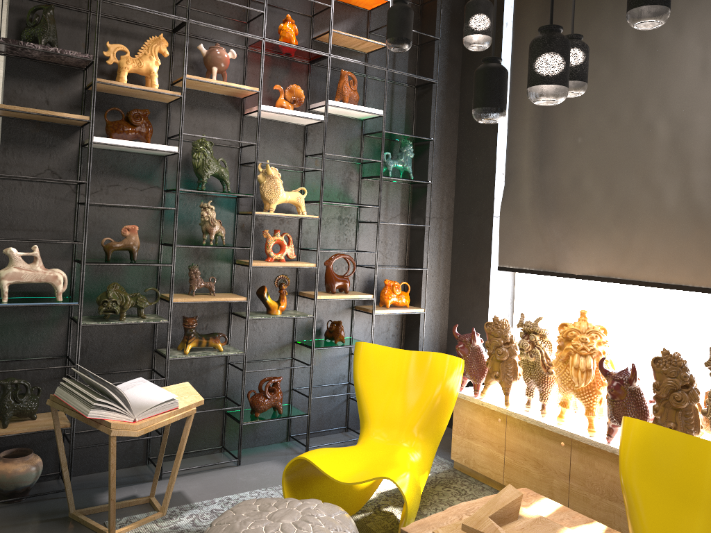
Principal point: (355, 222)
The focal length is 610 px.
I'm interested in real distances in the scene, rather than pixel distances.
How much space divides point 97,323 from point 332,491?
62.3 inches

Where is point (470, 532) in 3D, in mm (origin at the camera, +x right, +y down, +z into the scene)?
(469, 1269, 2508)

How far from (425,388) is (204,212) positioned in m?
1.68

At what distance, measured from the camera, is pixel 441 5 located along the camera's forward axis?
4.80 meters

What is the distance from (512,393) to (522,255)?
0.98 m

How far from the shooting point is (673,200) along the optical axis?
3524 millimetres

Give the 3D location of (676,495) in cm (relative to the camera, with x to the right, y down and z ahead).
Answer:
(112, 95, 214)

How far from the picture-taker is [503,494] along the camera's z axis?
8.77 feet

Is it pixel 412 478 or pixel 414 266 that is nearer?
pixel 412 478

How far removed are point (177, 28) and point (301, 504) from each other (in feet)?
9.27

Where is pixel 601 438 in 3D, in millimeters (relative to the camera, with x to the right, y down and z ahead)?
(1273, 1122, 3175)

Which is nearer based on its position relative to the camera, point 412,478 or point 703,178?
point 412,478

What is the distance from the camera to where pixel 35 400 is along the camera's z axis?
132 inches

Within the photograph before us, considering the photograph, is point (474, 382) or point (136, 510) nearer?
point (136, 510)

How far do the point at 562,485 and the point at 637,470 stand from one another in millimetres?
1230

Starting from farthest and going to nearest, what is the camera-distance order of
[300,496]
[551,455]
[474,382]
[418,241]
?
[418,241], [474,382], [551,455], [300,496]

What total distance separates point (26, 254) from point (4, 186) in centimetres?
42

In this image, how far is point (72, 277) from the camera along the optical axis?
3.58 metres

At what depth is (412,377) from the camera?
343 cm

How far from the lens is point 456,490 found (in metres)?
3.70

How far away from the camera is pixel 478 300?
4751 mm

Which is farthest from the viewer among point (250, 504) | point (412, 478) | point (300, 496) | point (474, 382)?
point (474, 382)

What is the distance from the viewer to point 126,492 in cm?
345
